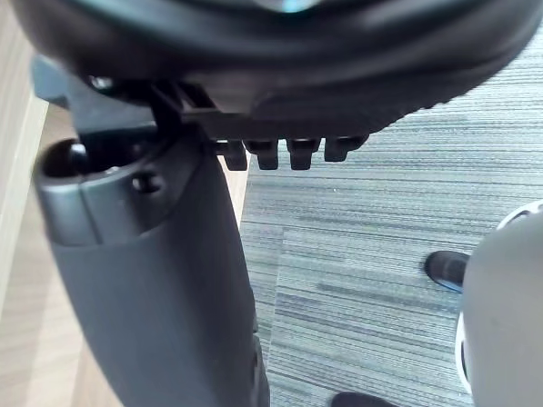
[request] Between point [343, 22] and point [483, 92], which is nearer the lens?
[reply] The closer one is point [343, 22].
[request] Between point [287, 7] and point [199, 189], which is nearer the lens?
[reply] The closer one is point [287, 7].
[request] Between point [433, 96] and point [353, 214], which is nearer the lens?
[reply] The closer one is point [433, 96].
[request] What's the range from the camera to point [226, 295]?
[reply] Around 68mm.
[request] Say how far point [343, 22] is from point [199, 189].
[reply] Estimated: 42mm.
